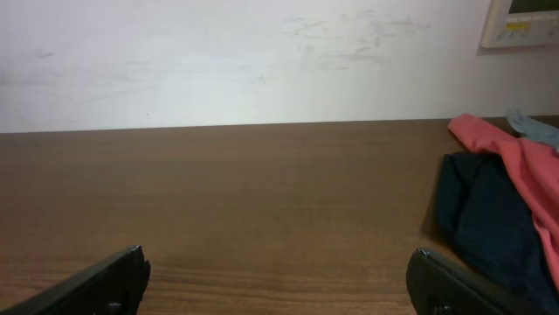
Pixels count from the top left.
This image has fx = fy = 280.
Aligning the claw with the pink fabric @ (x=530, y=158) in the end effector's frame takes 31.7 centimetres right and 7.8 centimetres down.
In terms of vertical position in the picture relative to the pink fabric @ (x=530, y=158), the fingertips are further down.
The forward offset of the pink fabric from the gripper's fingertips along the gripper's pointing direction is 25.0 centimetres.
